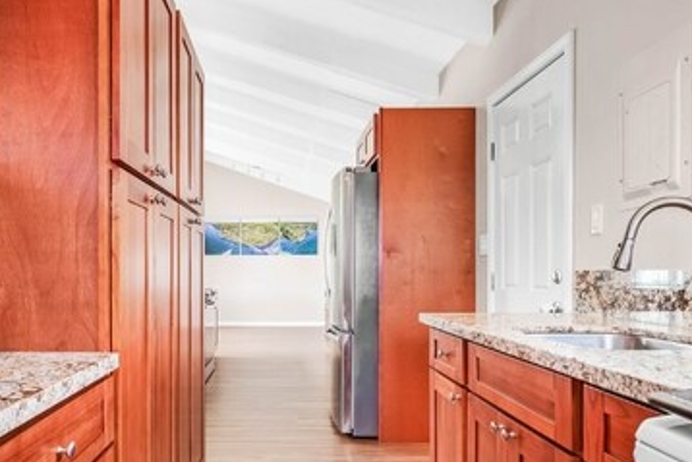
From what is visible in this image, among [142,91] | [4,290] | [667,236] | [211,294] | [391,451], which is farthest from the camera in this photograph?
[211,294]

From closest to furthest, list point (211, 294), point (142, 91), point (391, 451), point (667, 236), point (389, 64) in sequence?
point (142, 91) → point (667, 236) → point (391, 451) → point (389, 64) → point (211, 294)

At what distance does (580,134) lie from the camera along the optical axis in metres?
2.61

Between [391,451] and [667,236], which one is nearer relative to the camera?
[667,236]

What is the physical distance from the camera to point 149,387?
1.57m

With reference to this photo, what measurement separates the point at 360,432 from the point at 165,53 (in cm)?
260

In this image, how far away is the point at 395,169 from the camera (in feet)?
12.2

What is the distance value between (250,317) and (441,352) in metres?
9.30

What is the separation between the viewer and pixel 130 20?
1463mm

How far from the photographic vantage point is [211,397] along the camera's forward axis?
470 cm

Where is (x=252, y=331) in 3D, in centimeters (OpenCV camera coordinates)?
(-160, 170, 1017)

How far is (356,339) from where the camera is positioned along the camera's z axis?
386 centimetres

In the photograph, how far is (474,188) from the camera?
377 centimetres

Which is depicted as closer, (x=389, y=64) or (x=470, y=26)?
(x=470, y=26)

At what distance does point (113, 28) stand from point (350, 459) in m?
2.60

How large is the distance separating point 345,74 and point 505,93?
1.86 meters

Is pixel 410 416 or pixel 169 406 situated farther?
pixel 410 416

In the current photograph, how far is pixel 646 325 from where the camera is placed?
1.90 m

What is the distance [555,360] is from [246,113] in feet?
22.1

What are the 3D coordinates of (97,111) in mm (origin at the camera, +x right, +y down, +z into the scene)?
(-546, -262, 1316)

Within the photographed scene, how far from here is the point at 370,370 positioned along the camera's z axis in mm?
3828

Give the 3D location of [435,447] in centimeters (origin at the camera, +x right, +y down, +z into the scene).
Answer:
(32, 79, 225)

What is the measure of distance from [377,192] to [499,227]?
0.81m
